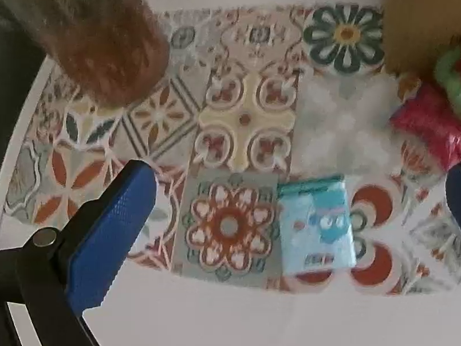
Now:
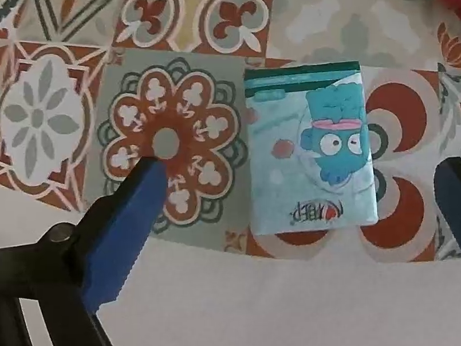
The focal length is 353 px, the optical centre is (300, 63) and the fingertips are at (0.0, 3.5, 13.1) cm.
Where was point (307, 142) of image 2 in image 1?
[312, 221]
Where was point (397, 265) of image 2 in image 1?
[376, 297]
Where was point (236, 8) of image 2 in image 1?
[270, 142]
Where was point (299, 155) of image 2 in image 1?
[308, 228]
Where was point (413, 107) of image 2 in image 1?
[383, 199]
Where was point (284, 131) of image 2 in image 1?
[299, 216]
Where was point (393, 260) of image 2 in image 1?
[373, 294]
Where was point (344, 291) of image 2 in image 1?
[341, 312]
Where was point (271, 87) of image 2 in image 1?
[291, 192]
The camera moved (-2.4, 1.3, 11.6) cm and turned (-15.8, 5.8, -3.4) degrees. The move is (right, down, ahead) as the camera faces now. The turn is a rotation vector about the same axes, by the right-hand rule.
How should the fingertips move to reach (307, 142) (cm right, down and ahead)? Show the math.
Same point in image 1: (312, 221)
Lens distortion: large, but it has little effect on this depth
With the camera's turn undone = (312, 221) rotated by (15.8, -5.8, 3.4) degrees = (271, 114)
Parallax in x = 271 − 307 = -36 px
Pixels from centre = 271 − 300 = -29 px
Depth = (focal length × move right − pixels from centre × move ahead) ÷ parallax = (353 × (-2.4) − (-29) × 11.6) ÷ (-36) = (-847.2 − (-336.4)) ÷ (-36) = -510.8 ÷ (-36) = 14.2 cm
Right of the camera = (x − centre x) × depth ÷ focal length = (307 − 300) × 14.2 ÷ 353 = 0.3 cm
Down from the camera = (y − centre y) × depth ÷ focal length = (142 − 63) × 14.2 ÷ 353 = 3.2 cm
Offset = (right, down, depth) − fingertips = (0.3, 3.2, 14.2) − (0.0, 3.5, 13.1) = (0.3, -0.3, 1.1) cm
If I closed now, would that point be between the fingertips? maybe
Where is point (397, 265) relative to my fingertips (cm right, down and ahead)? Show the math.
Same point in image 1: (376, 297)
Lens distortion: too large to triangulate
Estimated depth ≈ 14.8 cm
Right of the camera ≈ 4.7 cm
Down from the camera ≈ 9.9 cm
Offset = (right, down, depth) − fingertips = (4.7, 9.9, 14.8) − (0.0, 3.5, 13.1) = (4.7, 6.4, 1.7) cm
If I closed now, would that point be between the fingertips? no
